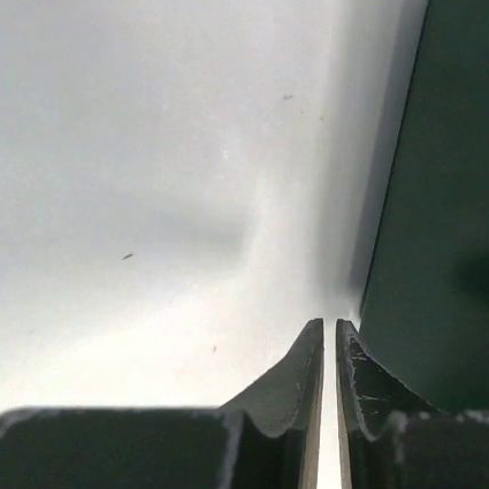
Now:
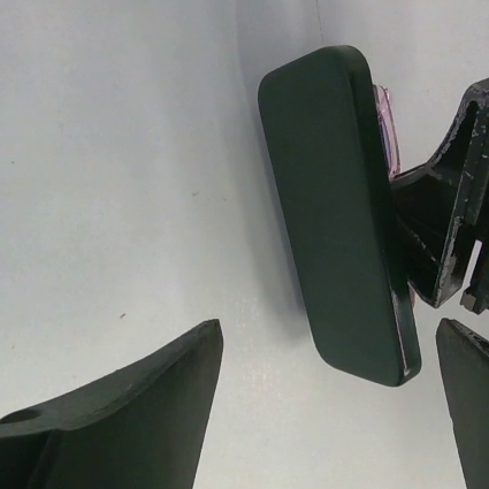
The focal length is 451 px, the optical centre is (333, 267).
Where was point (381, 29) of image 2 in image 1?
out of view
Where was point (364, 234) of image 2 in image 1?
moved
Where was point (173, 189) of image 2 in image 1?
[255, 78]
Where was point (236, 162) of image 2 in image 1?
[353, 66]
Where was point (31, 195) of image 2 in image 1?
[12, 8]
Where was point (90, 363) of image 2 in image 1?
[57, 313]
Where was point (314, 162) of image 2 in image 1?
out of view
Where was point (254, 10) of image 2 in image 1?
out of view
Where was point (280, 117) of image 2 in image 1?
[466, 29]
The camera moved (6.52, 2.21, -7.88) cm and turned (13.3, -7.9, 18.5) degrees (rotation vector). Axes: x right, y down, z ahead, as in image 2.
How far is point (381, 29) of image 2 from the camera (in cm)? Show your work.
Same point in image 1: out of view, so can't triangulate
Estimated depth ≈ 29.2 cm
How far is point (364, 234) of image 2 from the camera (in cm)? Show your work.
Same point in image 1: it moved, so can't triangulate
Estimated depth ≈ 20.3 cm
